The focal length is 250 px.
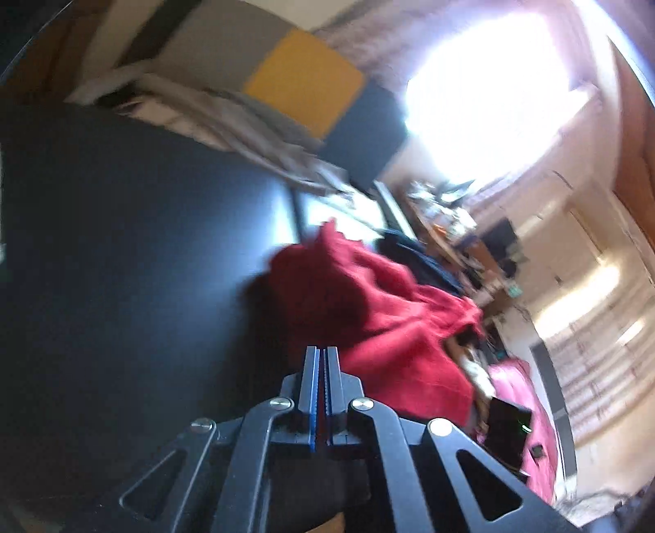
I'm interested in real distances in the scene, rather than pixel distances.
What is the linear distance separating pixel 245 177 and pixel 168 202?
0.172 m

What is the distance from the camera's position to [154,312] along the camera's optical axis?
0.574ft

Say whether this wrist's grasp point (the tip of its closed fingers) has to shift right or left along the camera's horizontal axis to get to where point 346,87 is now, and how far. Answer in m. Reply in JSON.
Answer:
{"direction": "right", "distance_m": 0.099}

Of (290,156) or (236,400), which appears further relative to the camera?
(290,156)

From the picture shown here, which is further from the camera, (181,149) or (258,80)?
(258,80)

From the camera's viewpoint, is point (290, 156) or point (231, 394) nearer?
point (231, 394)

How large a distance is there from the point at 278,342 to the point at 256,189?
0.864ft

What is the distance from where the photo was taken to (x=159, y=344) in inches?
6.47

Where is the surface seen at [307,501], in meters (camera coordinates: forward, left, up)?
(0.159, 0.013, -0.189)

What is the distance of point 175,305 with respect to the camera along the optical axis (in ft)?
0.631

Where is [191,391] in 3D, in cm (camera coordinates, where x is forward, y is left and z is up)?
(16.1, 10.0, -8.1)

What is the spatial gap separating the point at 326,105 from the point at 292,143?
0.795 ft

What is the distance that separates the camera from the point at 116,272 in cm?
16.4

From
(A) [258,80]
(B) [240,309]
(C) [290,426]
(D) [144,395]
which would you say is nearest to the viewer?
(C) [290,426]

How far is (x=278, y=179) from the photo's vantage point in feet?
1.505

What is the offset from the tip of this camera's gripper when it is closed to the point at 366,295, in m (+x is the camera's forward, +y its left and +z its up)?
(0.063, -0.035, 0.026)

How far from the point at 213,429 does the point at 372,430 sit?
0.049m

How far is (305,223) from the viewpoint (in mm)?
424

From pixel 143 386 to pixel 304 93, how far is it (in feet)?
3.280

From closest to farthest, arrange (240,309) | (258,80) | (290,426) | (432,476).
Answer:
1. (432,476)
2. (290,426)
3. (240,309)
4. (258,80)

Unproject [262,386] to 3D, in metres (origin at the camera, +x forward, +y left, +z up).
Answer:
(0.205, 0.053, -0.090)

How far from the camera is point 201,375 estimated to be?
174 millimetres

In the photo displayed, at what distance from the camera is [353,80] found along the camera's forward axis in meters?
0.758

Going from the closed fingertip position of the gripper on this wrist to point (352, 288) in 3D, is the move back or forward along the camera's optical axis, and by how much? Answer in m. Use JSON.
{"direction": "forward", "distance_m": 0.065}

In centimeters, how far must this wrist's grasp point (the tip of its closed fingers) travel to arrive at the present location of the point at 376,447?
7.6

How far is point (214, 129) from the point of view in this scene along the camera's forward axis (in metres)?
0.561

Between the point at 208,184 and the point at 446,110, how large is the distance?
4.891 ft
